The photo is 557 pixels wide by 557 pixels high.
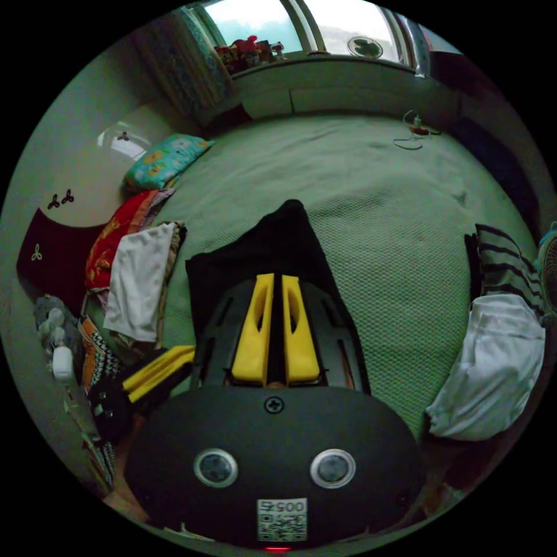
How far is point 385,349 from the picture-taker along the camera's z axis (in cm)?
22.3

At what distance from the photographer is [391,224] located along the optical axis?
0.302 m

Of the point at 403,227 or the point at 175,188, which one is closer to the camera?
the point at 403,227

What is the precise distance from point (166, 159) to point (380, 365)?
1325 mm

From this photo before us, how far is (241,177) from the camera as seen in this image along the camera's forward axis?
20.56 inches

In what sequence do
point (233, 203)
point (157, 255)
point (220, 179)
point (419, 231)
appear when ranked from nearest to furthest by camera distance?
point (419, 231)
point (157, 255)
point (233, 203)
point (220, 179)

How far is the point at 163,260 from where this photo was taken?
368 millimetres

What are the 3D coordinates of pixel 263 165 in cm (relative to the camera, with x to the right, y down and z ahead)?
(-6.6, -44.4, 52.6)

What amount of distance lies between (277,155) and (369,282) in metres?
0.605

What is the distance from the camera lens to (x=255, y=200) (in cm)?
43.8

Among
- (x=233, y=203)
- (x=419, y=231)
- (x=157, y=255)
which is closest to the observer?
(x=419, y=231)

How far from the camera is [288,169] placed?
47.5 centimetres

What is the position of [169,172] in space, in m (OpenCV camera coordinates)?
(-0.653, -0.639, 0.685)

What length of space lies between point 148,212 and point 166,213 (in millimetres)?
124

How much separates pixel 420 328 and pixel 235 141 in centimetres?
125.0

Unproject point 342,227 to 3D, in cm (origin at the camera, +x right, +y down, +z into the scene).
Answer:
(13.6, -12.2, 33.3)

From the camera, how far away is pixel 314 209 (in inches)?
14.50

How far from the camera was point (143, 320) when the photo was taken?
12.31 inches

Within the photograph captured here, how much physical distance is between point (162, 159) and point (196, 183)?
0.439m

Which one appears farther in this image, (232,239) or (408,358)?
(232,239)

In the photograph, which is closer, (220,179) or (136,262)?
(136,262)

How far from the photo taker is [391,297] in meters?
0.251

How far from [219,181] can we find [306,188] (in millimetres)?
385
